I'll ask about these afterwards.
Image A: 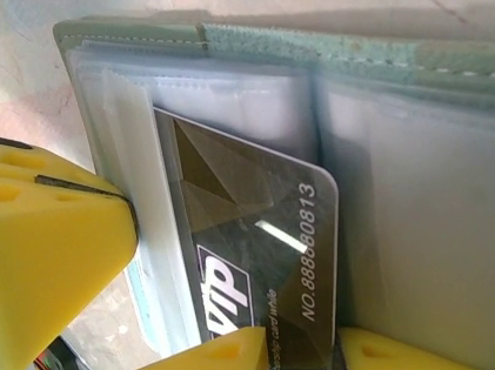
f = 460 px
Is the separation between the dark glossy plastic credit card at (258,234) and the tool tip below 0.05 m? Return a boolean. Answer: True
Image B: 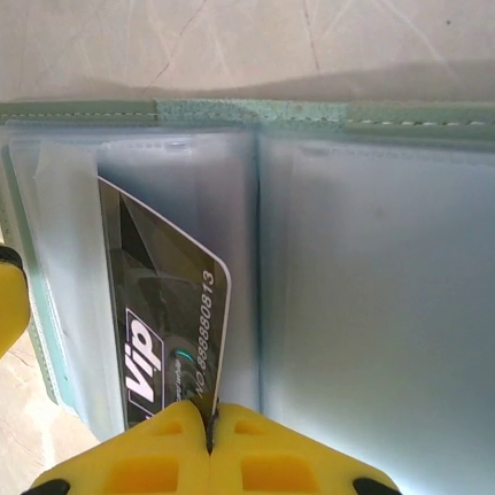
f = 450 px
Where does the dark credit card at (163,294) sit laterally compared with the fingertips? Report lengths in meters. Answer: 0.01 m left.
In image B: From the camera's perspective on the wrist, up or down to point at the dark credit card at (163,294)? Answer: Up.
